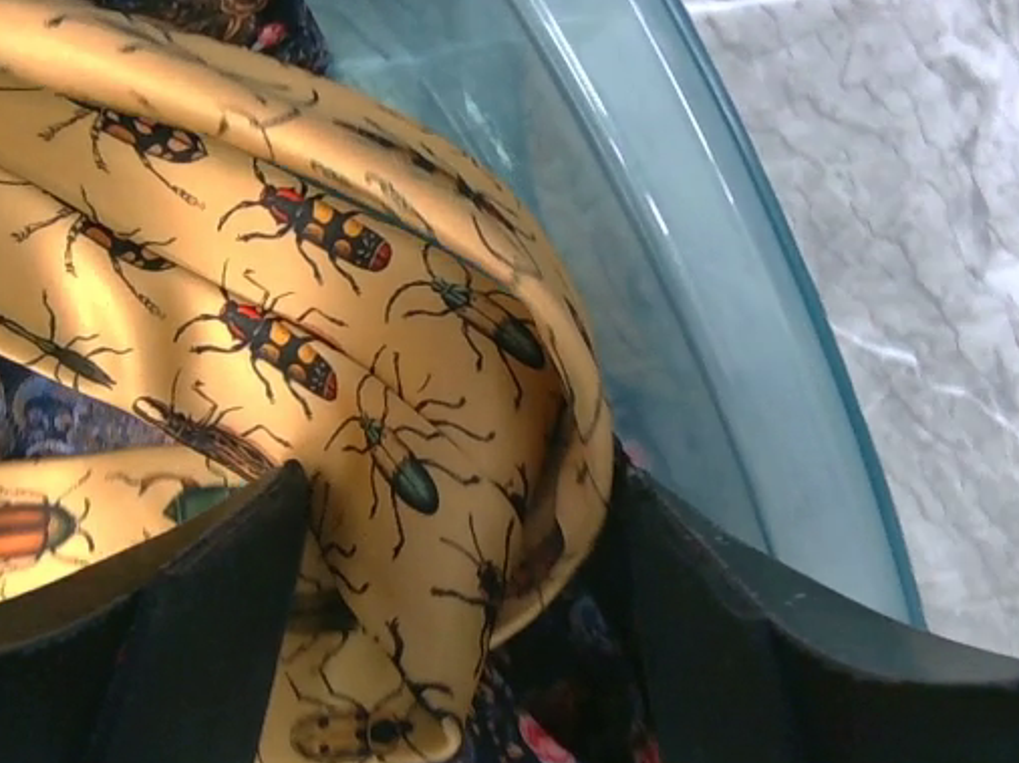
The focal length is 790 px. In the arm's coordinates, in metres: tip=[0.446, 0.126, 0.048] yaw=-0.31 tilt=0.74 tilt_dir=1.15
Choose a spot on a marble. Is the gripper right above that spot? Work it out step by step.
Marble: pixel (929, 67)
Going straight down, the gripper lands at: (463, 489)
Offset right in the image ≈ 0.106 m
Offset up in the image ≈ 0.086 m
Image right, in the arm's axes = (cos(yaw), sin(yaw)) = (cos(-0.31), sin(-0.31)) = (0.952, -0.305)
Image up, in the arm's axes = (-sin(yaw), cos(yaw)) = (0.305, 0.952)
Move = offset right · image right + offset up · image up = 0.106 · (0.952, -0.305) + 0.086 · (0.305, 0.952) = (0.127, 0.050) m
New position = tip + move = (0.446, 0.126) + (0.127, 0.050) = (0.573, 0.176) m
Distance to move = √(0.127² + 0.050²) = 0.136 m
Lined up (within 0.02 m)? 0.136 ≥ 0.02, so no
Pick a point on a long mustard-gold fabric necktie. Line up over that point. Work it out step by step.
Long mustard-gold fabric necktie: pixel (164, 218)
Going straight down, the gripper lands at: (463, 489)
Offset right in the image ≈ -0.051 m
Offset up in the image ≈ 0.049 m
Image right, in the arm's axes = (cos(yaw), sin(yaw)) = (cos(-0.31), sin(-0.31)) = (0.952, -0.305)
Image up, in the arm's axes = (-sin(yaw), cos(yaw)) = (0.305, 0.952)
Move = offset right · image right + offset up · image up = -0.051 · (0.952, -0.305) + 0.049 · (0.305, 0.952) = (-0.034, 0.062) m
New position = tip + move = (0.446, 0.126) + (-0.034, 0.062) = (0.412, 0.188) m
Distance to move = √((-0.034)² + 0.062²) = 0.071 m
Lined up before the move (within 0.02 m)? 0.071 ≥ 0.02, so no
